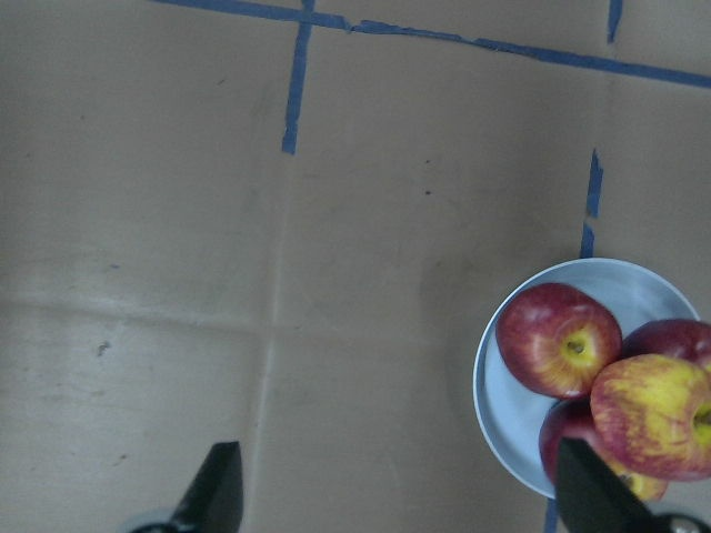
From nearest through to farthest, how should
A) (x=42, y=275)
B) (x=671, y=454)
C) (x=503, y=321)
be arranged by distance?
1. (x=671, y=454)
2. (x=503, y=321)
3. (x=42, y=275)

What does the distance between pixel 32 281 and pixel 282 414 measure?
0.208 m

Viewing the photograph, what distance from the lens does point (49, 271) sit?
378mm

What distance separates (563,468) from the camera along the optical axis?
140 millimetres

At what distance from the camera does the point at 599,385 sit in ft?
1.025

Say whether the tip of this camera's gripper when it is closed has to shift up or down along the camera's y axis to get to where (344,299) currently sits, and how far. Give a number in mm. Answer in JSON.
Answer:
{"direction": "up", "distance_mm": 35}

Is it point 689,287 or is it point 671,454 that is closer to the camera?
point 671,454

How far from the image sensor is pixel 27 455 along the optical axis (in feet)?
1.244

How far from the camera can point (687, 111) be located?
396mm

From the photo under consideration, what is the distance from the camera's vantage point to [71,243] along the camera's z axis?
37.8cm

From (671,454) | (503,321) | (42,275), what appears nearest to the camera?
(671,454)

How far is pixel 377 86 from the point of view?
385 millimetres

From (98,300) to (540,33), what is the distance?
38.6 centimetres

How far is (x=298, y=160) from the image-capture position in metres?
0.384

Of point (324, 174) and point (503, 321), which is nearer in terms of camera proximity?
point (503, 321)

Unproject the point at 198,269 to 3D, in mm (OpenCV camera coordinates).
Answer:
(-118, 1, 383)

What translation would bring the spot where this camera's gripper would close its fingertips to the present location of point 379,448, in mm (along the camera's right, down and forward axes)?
(5, 78, 230)

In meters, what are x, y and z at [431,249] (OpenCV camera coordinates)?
(0.056, -0.014, 0.389)

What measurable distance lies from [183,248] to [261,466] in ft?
0.570

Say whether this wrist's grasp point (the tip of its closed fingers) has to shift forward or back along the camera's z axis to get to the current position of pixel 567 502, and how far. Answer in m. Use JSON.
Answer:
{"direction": "back", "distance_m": 0.022}

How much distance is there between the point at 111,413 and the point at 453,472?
26.0 cm

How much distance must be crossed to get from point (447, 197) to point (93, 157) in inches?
10.34

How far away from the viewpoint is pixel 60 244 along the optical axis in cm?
37.8

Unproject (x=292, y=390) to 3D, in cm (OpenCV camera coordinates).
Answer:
(-4.8, 9.2, 38.7)

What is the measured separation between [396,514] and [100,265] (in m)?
0.289

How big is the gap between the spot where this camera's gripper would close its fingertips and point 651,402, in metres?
0.200

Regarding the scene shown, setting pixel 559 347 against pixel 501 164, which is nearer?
pixel 559 347
